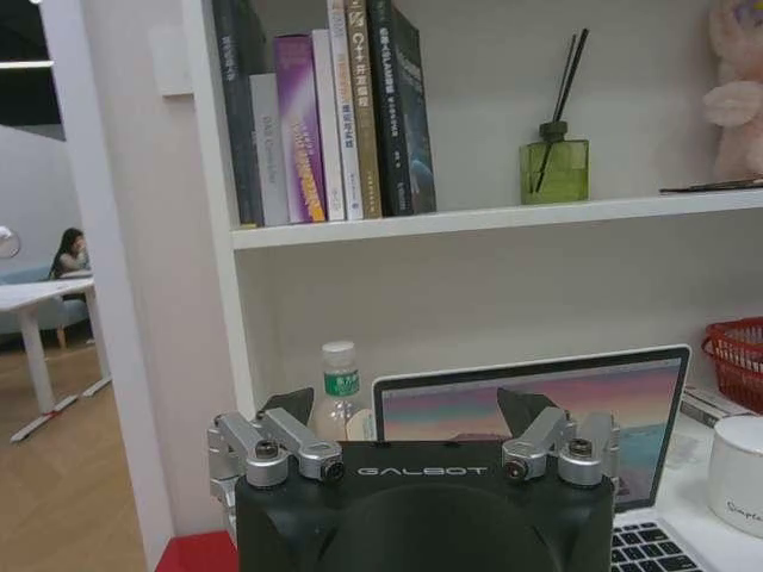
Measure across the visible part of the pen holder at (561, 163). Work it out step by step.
Physical size ≈ 9.8 cm
Edges: (520, 163), (588, 163)
Size in pixels = 588 - 520 = 68 px
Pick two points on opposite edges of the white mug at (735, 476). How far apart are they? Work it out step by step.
Physical size ≈ 10.9 cm
Edges: (735, 417), (735, 526)
Size in pixels = 526 - 417 = 109 px
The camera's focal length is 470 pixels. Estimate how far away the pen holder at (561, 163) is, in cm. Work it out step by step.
Depth = focal length * physical size / size in pixels = 470 * 9.8 / 68 = 67.7 cm
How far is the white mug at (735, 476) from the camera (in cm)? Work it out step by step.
Depth = focal length * physical size / size in pixels = 470 * 10.9 / 109 = 47.0 cm
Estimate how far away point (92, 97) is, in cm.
63.9
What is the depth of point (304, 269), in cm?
71.2
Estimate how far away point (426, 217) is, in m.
0.481
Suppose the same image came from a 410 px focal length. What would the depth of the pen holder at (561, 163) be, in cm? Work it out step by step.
Depth = focal length * physical size / size in pixels = 410 * 9.8 / 68 = 59.1 cm
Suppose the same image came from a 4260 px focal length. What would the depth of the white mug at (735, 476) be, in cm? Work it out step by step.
Depth = focal length * physical size / size in pixels = 4260 * 10.9 / 109 = 426.0 cm
